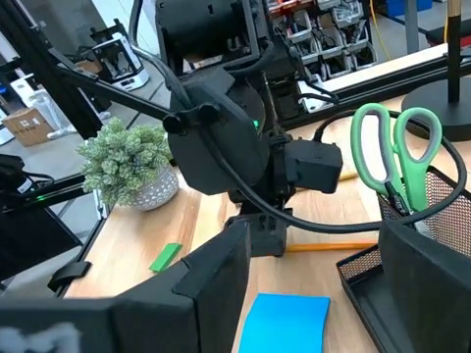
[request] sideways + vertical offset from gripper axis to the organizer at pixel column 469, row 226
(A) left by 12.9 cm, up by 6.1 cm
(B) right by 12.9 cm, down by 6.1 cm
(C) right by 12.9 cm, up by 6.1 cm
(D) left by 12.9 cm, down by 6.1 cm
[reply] B
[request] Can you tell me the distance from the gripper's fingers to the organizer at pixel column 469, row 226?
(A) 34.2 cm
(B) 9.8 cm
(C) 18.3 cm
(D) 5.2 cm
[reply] C
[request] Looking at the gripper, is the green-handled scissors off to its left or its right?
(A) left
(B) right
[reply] B
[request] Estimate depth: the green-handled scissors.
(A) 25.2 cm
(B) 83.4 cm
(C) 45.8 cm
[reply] A
